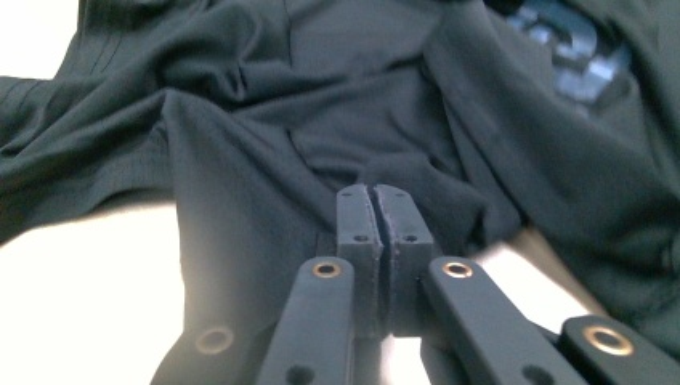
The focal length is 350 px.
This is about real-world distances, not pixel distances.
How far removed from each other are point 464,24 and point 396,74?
0.04 metres

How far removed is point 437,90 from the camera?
0.534 feet

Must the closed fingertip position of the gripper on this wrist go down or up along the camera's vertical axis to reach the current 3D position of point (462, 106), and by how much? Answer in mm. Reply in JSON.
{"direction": "up", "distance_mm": 44}

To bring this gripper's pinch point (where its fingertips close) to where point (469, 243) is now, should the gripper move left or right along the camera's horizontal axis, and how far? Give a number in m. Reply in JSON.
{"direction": "right", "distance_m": 0.038}

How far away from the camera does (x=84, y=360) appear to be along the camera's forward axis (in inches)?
4.51

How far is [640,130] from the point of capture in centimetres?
14.5

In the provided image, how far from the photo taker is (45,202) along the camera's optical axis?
0.14m

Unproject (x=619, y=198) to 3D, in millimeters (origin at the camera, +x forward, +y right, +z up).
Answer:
(109, 89, -1)

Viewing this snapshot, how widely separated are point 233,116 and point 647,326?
0.16 meters

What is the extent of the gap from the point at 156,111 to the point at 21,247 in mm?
74

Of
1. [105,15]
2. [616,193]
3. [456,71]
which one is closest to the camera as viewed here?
[616,193]

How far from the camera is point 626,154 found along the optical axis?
108 mm

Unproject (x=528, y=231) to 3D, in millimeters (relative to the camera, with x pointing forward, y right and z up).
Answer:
(127, 70, -14)

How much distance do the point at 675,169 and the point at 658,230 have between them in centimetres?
5.2

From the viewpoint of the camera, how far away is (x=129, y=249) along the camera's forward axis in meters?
0.13

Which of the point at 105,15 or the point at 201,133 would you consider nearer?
the point at 201,133

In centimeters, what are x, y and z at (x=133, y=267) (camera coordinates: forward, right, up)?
(13.1, -7.7, -2.8)

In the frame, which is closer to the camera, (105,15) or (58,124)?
(58,124)

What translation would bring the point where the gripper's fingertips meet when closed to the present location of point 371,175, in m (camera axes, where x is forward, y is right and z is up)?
(0.023, 0.004, 0.015)

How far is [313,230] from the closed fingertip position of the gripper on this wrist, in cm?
2.4

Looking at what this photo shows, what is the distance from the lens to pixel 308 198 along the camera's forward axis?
0.13 m

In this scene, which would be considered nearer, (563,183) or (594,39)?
(563,183)

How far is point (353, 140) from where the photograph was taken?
0.15 m

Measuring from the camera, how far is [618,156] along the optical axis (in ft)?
0.36

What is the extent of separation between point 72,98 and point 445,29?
168 millimetres

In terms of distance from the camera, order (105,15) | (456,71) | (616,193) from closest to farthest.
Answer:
(616,193) → (456,71) → (105,15)

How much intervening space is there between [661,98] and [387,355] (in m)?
0.17
